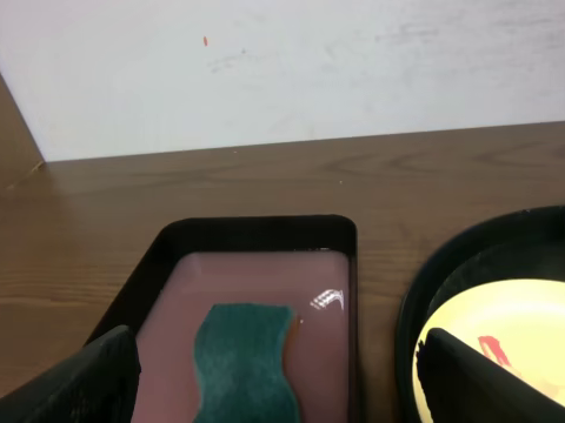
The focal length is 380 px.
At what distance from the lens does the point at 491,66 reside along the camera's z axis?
0.517 metres

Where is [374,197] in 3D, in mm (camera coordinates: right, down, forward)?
(107, -16, 445)

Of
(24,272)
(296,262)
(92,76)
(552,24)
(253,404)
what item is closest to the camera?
(253,404)

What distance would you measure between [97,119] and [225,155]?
226mm

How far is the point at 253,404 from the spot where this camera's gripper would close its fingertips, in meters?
0.151

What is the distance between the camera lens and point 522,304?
10.78 inches

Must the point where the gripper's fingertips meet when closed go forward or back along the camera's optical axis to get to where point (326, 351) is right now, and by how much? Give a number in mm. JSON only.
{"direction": "forward", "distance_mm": 183}

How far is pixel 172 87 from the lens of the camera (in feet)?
1.903

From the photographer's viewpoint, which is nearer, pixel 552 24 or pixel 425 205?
pixel 425 205

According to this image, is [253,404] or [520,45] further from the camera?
[520,45]

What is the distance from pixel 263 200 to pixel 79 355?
401 millimetres

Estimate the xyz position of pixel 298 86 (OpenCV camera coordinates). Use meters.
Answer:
(0.023, -0.183, 0.558)

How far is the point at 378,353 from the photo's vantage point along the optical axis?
0.899ft

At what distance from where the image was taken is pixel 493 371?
0.229 feet

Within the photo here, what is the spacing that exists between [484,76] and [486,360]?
55.2 cm

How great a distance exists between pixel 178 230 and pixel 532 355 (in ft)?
1.001

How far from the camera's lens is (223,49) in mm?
541

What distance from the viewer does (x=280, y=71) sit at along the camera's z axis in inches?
21.63

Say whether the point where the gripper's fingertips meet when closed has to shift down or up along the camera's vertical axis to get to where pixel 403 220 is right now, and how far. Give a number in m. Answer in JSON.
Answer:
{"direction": "up", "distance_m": 0.025}

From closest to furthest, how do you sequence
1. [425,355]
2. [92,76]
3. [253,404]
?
[425,355] < [253,404] < [92,76]

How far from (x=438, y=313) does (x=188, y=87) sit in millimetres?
476

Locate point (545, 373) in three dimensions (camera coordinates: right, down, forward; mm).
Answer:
(166, 102, 239)

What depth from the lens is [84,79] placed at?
1.928 feet

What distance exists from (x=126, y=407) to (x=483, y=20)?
0.575 metres

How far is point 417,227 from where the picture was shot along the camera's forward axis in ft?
1.274

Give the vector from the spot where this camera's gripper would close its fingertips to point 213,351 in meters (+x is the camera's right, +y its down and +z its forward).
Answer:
(-0.045, 0.062, 0.164)

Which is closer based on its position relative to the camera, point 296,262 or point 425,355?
point 425,355
